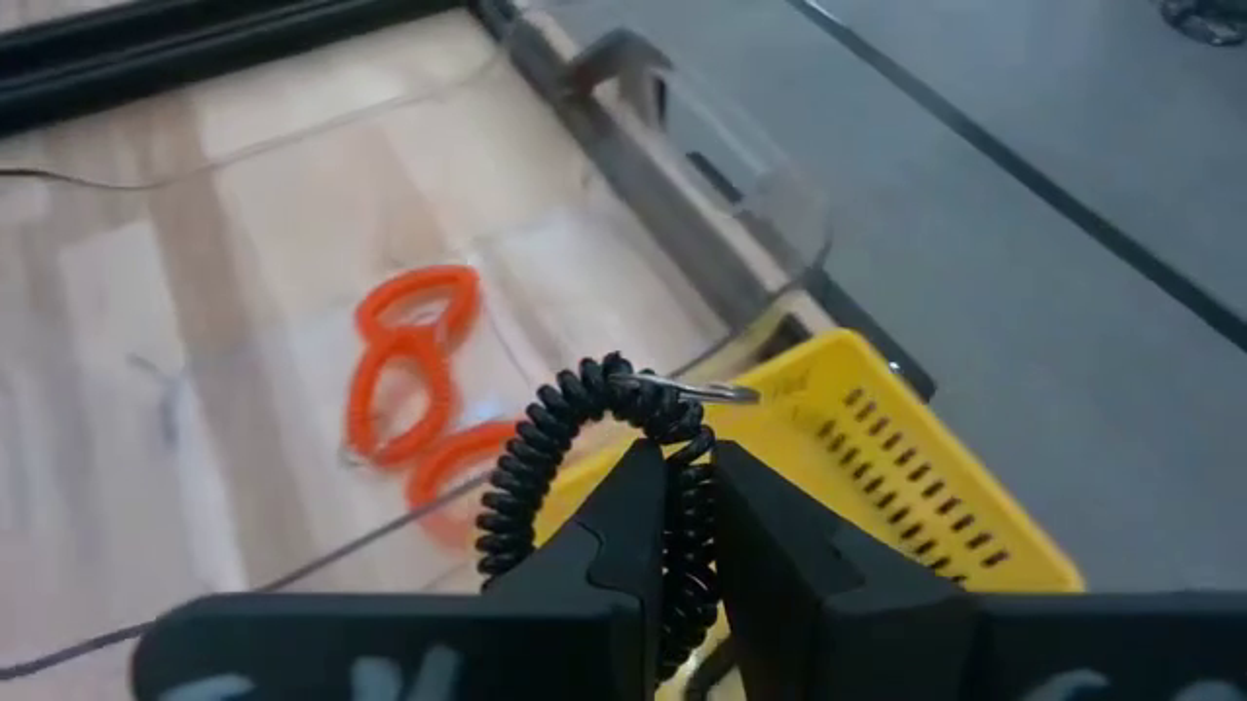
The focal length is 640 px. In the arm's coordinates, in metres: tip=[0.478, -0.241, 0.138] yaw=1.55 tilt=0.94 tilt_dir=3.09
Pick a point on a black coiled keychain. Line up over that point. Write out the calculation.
Black coiled keychain: at (536, 458)
Where the gripper would land: (637, 623)
Error right in the image ≈ -0.026 m
Error up in the image ≈ 0.002 m
Image right, in the arm's axes = (cos(yaw), sin(yaw)) = (cos(1.55), sin(1.55)) = (0.021, 1.000)
Image up, in the arm's axes = (-sin(yaw), cos(yaw)) = (-1.000, 0.021)
Move = error right × image right + error up × image up = -0.026 × (0.021, 1.000) + 0.002 × (-1.000, 0.021) = (-0.003, -0.026) m
New position = tip + move = (0.478, -0.241) + (-0.003, -0.026) = (0.475, -0.267) m
Length of the move = √((-0.003)² + (-0.026)²) = 0.026 m
Lined up already (within 0.02 m)? 0.026 ≥ 0.02, so no
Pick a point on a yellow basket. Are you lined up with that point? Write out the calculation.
Yellow basket: at (916, 468)
Where the gripper would land: (637, 623)
Error right in the image ≈ 0.096 m
Error up in the image ≈ 0.045 m
Image right, in the arm's axes = (cos(yaw), sin(yaw)) = (cos(1.55), sin(1.55)) = (0.021, 1.000)
Image up, in the arm's axes = (-sin(yaw), cos(yaw)) = (-1.000, 0.021)
Move = error right × image right + error up × image up = 0.096 × (0.021, 1.000) + 0.045 × (-1.000, 0.021) = (-0.043, 0.097) m
New position = tip + move = (0.478, -0.241) + (-0.043, 0.097) = (0.435, -0.144) m
Length of the move = √((-0.043)² + 0.097²) = 0.106 m
Lined up (within 0.02 m)? 0.106 ≥ 0.02, so no
